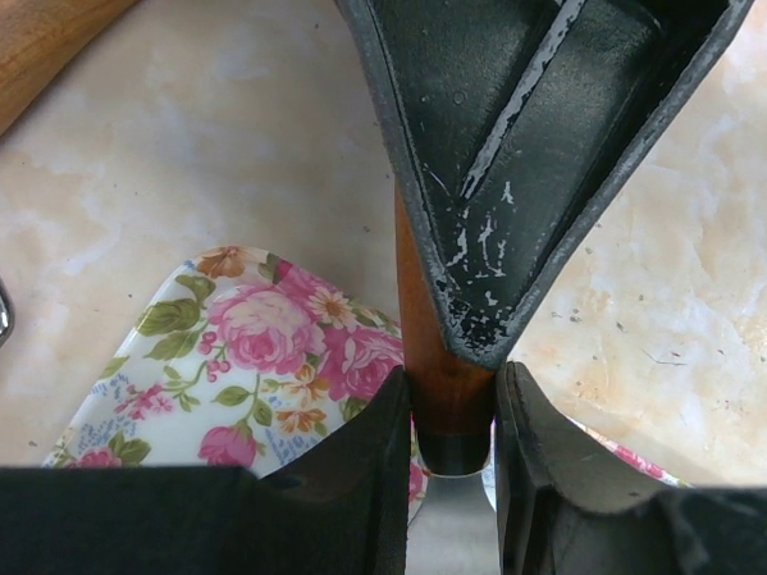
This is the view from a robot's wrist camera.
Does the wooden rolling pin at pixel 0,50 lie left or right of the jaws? left
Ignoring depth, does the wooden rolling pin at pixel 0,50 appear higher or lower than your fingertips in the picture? Higher.
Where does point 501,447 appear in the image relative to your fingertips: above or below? Below.
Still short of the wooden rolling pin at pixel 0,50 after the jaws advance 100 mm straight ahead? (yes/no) No.
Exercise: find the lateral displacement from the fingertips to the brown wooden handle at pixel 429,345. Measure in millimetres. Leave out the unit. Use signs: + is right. -7
